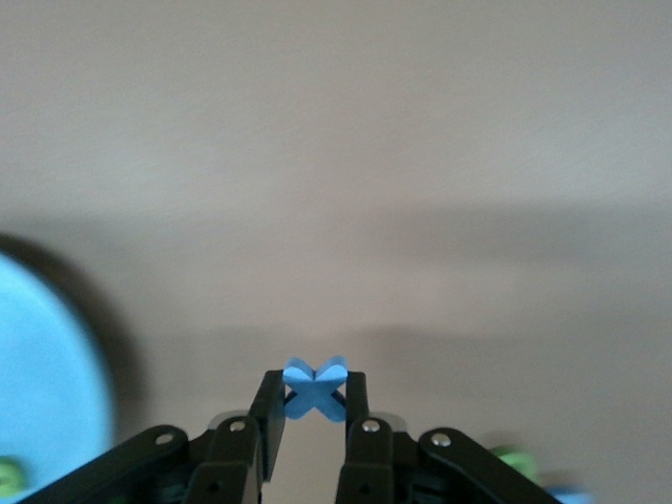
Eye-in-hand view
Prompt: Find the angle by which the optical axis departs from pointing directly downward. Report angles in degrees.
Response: 8°

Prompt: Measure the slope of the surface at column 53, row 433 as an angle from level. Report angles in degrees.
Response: 1°

